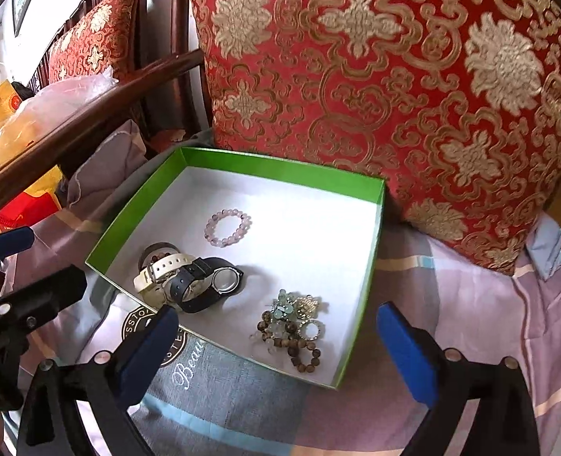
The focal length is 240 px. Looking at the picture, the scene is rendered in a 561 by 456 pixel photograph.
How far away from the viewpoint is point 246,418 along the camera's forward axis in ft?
0.553

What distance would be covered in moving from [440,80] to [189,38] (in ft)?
1.575

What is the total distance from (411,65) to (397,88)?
2.4cm

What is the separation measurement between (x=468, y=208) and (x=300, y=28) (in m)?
0.223

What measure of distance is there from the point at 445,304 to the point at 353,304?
0.105m

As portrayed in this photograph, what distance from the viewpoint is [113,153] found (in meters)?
0.241

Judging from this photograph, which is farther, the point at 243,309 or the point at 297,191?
the point at 297,191

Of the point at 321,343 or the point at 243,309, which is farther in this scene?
the point at 243,309

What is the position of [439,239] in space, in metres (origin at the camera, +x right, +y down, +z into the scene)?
(0.194, 0.013, 0.251)

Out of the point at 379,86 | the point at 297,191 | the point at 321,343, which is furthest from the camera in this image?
the point at 297,191

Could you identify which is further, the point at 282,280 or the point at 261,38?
the point at 282,280

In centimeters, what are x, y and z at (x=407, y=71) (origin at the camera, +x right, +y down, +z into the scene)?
(9.5, -11.8, 13.6)

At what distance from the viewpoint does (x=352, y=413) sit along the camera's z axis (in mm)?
162

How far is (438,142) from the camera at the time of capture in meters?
0.163

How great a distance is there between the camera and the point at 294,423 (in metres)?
0.164

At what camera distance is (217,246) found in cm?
29.1

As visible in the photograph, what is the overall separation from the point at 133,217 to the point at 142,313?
0.387 feet

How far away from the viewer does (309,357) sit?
19.9cm

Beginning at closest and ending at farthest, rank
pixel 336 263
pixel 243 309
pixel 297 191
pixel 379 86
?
pixel 379 86 < pixel 243 309 < pixel 336 263 < pixel 297 191

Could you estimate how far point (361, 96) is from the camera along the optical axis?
0.564 feet

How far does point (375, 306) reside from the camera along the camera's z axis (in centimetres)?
22.7

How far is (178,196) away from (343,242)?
241 mm

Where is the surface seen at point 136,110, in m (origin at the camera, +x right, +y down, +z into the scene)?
(-0.354, -0.291, 0.468)
